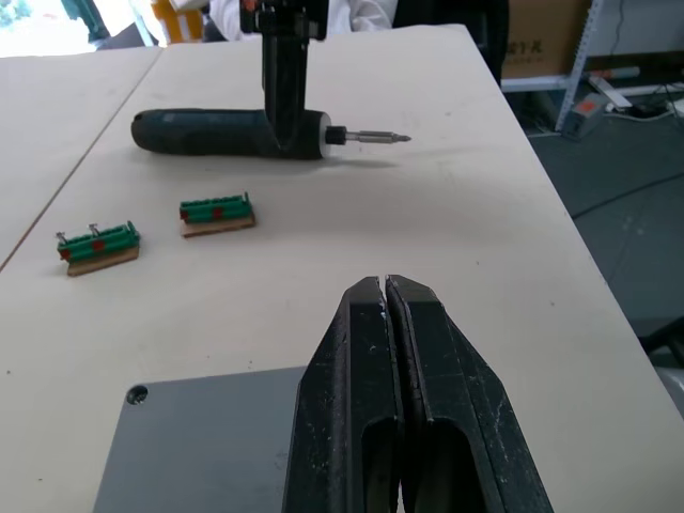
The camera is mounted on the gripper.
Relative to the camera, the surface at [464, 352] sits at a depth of 3 inches.
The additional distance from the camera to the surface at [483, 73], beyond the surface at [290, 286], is 7 inches.
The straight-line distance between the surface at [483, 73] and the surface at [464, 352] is 17 inches.
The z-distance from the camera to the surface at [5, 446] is 8 inches.
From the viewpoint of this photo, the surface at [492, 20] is 38 inches away.
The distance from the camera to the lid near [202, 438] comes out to 5 inches.
